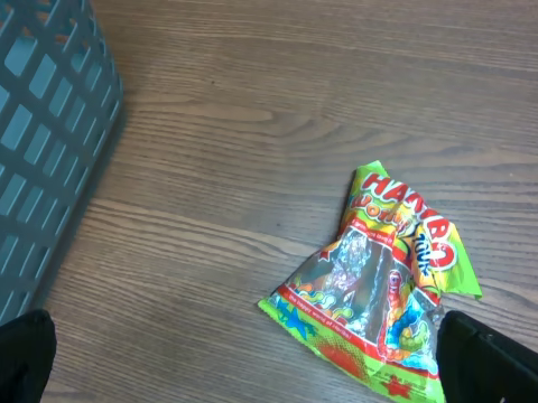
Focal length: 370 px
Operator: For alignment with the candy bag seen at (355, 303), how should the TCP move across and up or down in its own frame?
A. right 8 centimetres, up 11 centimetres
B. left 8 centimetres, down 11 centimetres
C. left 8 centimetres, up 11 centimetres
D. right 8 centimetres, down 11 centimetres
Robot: D
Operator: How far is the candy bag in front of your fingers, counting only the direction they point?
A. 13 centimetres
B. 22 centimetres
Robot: A
